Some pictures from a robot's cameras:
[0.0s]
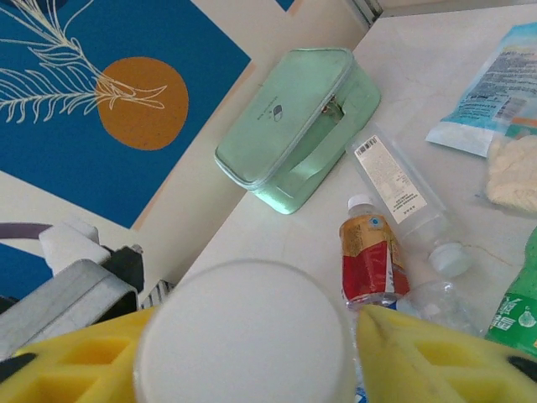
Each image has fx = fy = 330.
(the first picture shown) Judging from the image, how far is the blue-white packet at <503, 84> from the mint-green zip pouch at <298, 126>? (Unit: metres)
0.241

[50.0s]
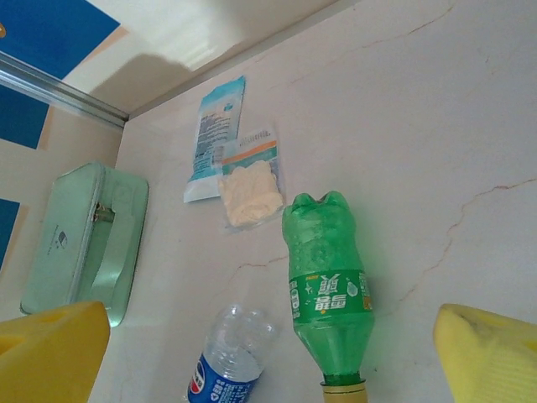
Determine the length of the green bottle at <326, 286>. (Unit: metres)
0.139

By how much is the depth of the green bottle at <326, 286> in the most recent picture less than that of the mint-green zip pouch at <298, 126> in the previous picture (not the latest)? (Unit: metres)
0.231

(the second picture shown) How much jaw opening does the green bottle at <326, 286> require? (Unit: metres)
0.059

